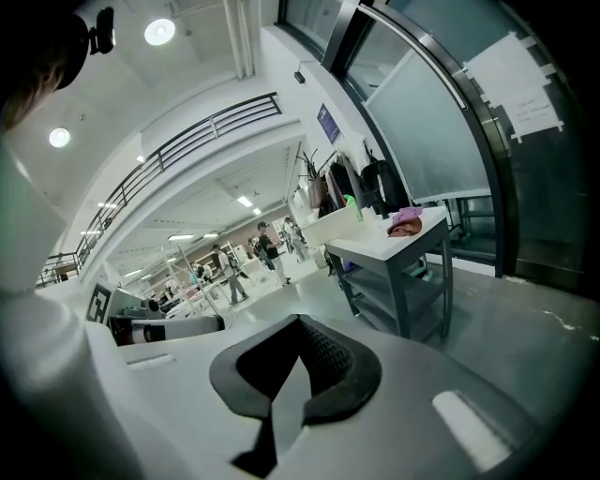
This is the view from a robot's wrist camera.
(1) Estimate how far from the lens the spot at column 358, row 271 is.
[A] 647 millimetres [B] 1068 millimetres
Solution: B
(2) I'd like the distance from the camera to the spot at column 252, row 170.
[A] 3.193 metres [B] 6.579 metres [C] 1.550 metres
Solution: A
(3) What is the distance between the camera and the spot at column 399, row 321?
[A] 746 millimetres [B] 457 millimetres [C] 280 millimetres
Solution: B
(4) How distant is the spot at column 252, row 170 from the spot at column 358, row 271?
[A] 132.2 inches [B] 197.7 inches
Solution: A
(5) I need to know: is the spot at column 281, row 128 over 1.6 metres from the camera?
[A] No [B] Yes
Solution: B
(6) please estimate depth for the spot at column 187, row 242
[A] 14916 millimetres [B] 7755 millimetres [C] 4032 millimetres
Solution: C
